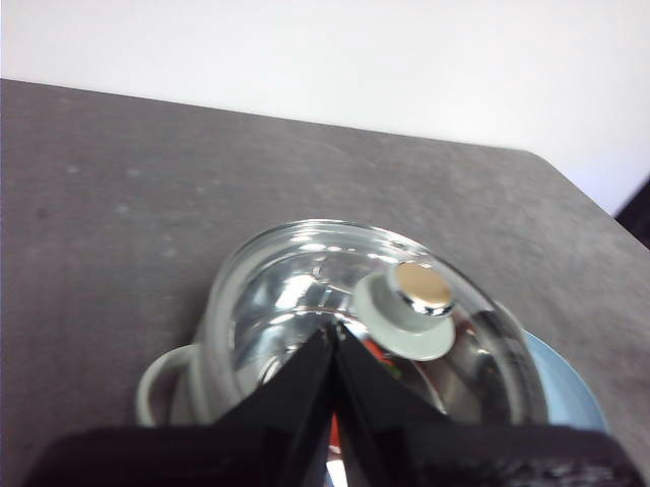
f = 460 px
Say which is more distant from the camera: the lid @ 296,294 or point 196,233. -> Point 196,233
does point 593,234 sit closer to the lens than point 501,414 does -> No
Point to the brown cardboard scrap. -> This image doesn't seem to have a brown cardboard scrap in it.
